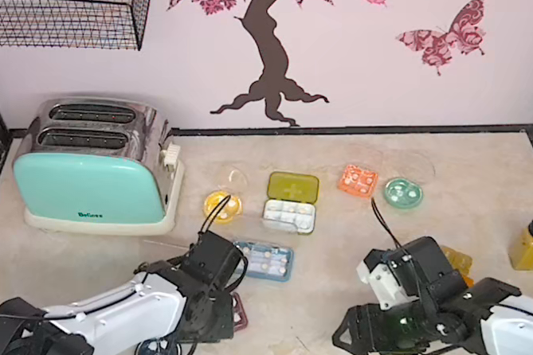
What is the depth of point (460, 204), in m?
1.12
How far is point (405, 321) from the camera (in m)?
0.74
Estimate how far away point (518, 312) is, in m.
0.60
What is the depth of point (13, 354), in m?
0.51
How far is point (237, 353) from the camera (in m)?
0.92
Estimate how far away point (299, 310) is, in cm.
97.5
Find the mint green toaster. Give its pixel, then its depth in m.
(99, 166), 0.975 m
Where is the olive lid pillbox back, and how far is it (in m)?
(290, 204), 1.105 m
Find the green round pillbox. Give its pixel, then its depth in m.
(401, 193), 1.127 m
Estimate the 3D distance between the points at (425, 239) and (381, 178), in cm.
44.3
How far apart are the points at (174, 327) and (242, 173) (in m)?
0.56
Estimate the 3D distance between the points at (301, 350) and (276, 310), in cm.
8.0
